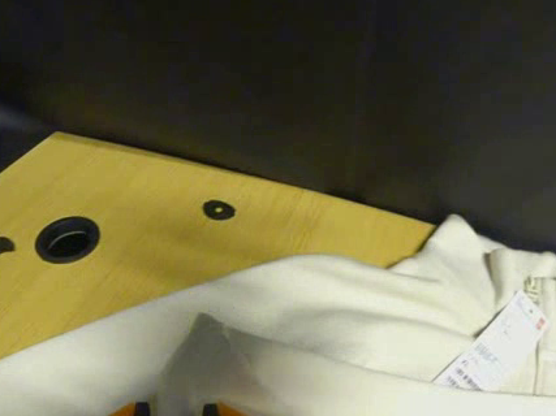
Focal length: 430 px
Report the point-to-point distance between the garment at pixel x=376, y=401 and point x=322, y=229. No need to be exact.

0.17 meters

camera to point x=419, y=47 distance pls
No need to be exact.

0.21 meters

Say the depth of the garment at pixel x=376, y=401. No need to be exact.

0.19 meters

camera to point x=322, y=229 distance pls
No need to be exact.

0.33 meters

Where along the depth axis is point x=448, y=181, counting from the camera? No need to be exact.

0.29 meters

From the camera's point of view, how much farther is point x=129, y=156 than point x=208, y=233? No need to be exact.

0.05 meters

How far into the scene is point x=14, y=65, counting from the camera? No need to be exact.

0.28 meters

